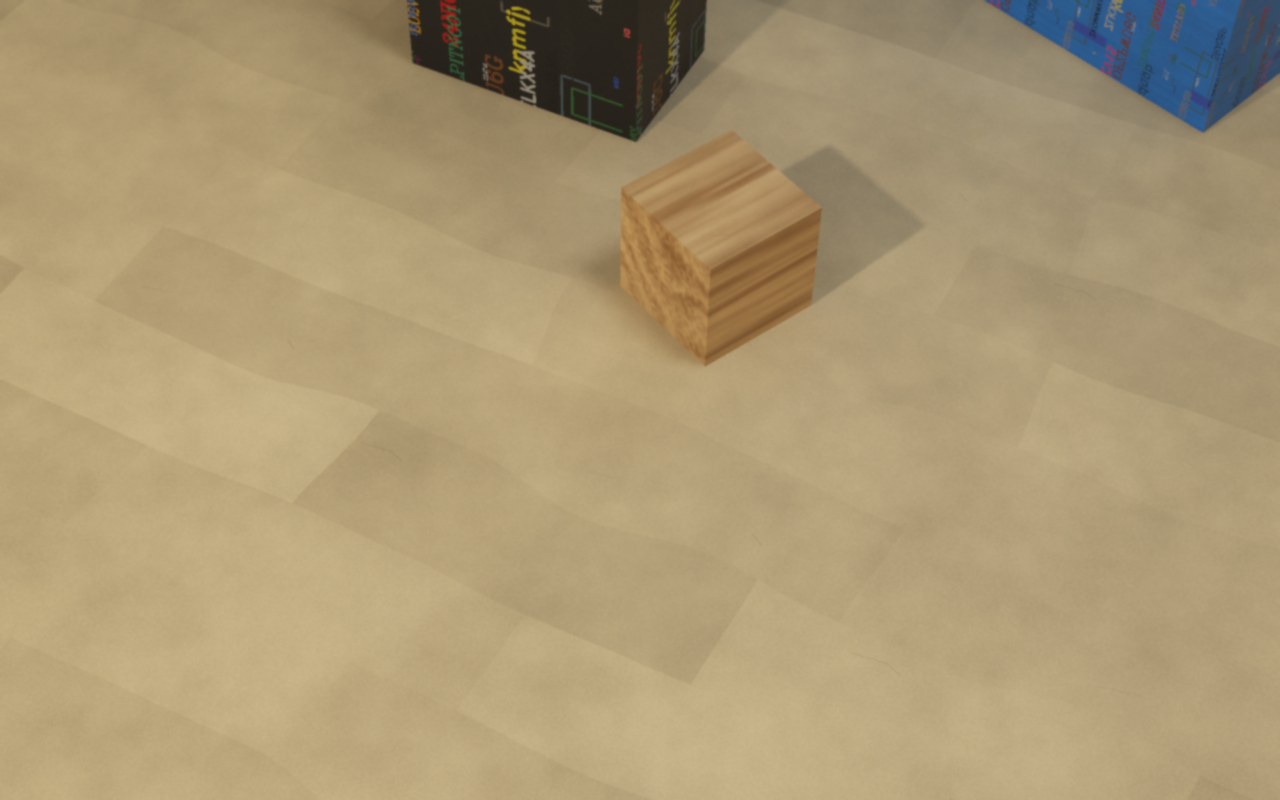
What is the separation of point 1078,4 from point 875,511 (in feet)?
0.851

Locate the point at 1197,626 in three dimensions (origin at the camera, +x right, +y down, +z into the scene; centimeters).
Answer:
(18.2, 7.4, 70.2)

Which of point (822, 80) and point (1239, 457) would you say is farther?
point (822, 80)

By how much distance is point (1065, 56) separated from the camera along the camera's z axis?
2.906 feet

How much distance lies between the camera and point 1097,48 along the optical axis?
87.3 centimetres

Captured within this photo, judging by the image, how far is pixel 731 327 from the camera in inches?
30.18

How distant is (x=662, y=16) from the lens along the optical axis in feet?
2.701

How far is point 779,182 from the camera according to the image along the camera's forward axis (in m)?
0.762

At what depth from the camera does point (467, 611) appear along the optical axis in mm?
702

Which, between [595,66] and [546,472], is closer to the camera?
[546,472]

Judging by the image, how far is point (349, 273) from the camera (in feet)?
2.624

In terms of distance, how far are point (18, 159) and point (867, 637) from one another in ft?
1.264

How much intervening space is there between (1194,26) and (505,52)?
0.267m

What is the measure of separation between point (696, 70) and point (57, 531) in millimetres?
323

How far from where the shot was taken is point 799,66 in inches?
34.62

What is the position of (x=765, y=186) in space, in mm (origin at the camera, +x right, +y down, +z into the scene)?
(44, -76, 761)

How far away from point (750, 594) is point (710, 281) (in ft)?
0.361

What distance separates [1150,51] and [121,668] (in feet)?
1.516

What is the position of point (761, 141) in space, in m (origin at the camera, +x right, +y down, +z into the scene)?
(0.048, -0.102, 0.850)

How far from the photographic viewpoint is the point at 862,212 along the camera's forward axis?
825mm

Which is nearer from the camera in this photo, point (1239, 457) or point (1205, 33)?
point (1239, 457)
